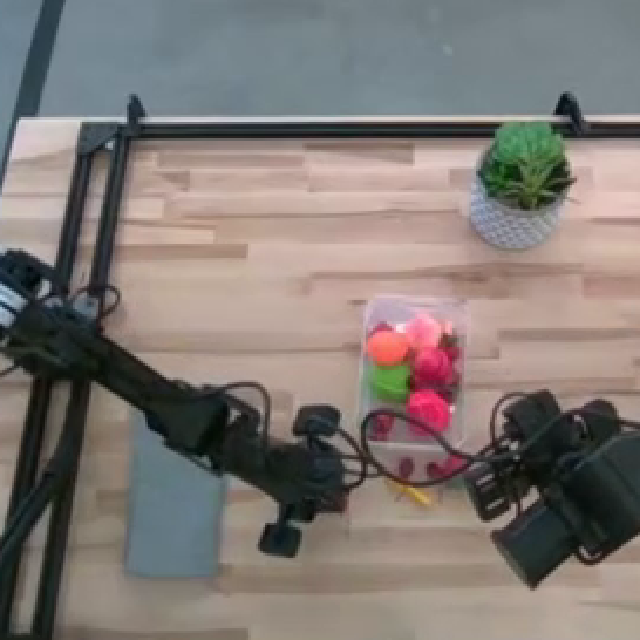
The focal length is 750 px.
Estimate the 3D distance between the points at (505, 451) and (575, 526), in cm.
15.9
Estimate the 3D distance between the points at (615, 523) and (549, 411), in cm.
16.0
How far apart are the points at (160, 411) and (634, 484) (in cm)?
46.1
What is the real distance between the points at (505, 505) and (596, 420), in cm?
13.4
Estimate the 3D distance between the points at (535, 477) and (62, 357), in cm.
48.0
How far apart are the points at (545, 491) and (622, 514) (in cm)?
8.0
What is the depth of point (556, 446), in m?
0.76
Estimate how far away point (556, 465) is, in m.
0.74
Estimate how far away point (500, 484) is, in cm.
78.0
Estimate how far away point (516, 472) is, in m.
0.79
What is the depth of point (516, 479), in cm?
79.1
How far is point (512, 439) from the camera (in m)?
0.75
